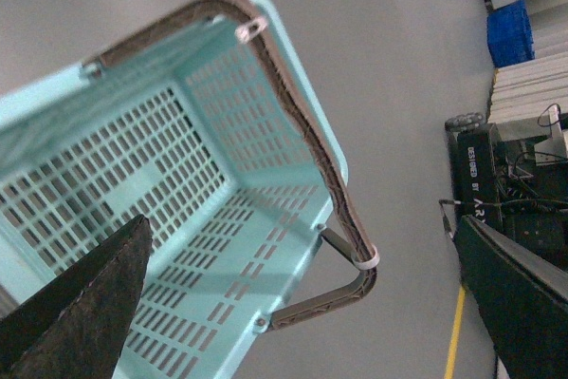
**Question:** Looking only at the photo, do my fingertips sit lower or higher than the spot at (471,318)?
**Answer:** The fingertips are higher in the photo.

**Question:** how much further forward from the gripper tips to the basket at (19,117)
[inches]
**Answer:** 5.7 in forward.

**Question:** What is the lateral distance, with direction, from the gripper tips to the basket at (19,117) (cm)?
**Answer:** For the basket at (19,117): 16.8 cm left.

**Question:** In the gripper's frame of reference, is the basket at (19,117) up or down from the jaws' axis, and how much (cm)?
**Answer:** Go 3.3 cm down.

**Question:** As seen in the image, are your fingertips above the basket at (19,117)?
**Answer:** No.

